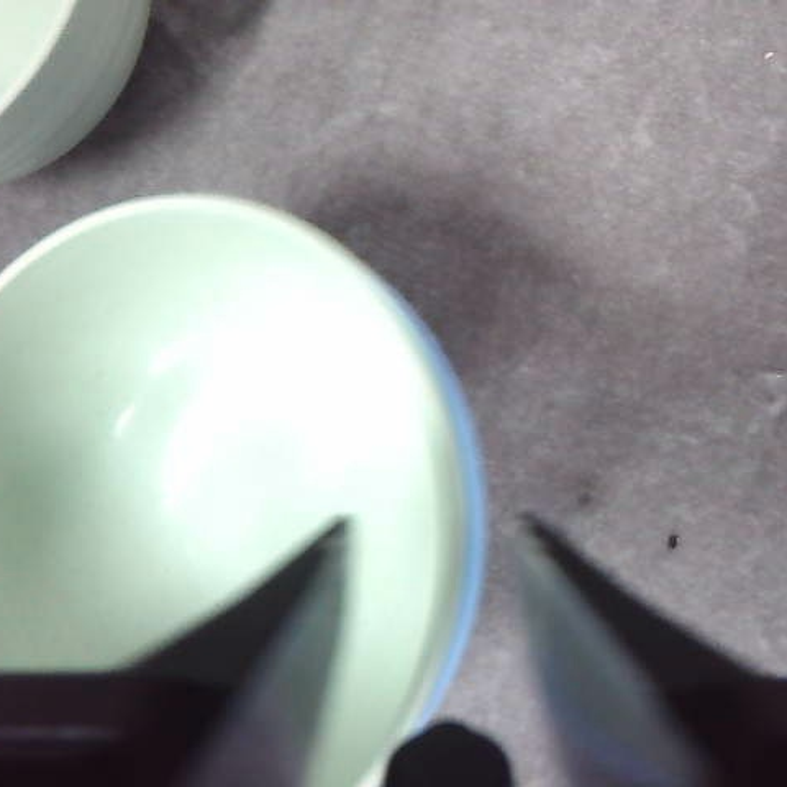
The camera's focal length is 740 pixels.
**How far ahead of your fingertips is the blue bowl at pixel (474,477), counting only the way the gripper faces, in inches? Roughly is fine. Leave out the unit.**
1

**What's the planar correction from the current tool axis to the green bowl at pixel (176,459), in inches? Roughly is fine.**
3 left, 1 down

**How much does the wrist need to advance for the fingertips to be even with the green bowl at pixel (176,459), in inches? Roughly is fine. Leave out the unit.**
3

